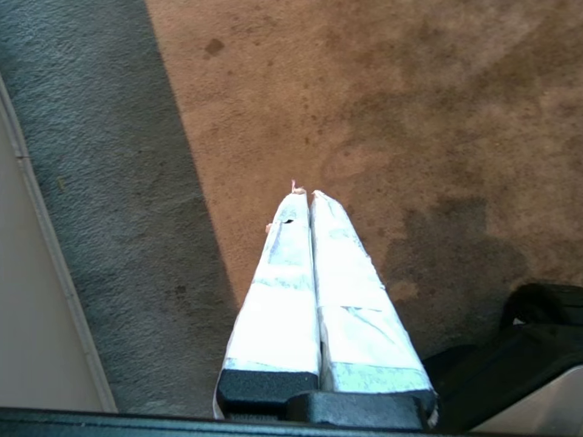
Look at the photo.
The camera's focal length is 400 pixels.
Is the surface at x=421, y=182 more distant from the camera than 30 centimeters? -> Yes.
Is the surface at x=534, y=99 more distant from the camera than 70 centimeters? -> No.
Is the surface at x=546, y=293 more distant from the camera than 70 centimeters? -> No.
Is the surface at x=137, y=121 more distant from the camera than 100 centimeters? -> No.
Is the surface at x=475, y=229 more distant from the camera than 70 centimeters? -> No.
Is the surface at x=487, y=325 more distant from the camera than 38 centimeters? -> Yes.
